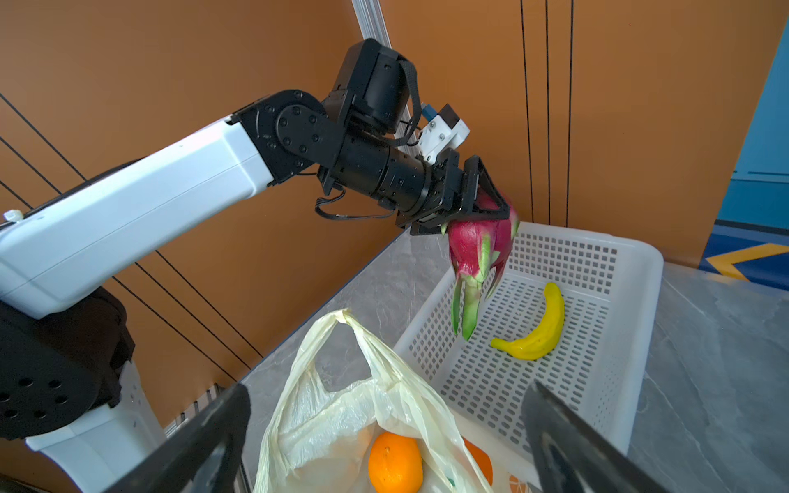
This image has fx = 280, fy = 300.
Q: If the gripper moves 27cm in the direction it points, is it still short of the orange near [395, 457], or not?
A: No.
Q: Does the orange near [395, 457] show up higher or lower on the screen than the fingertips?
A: Lower.
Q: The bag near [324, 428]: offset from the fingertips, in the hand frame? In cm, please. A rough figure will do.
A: left: 6; down: 21; forward: 11
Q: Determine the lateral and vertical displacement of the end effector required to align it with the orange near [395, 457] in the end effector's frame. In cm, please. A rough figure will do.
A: right: 2; down: 31
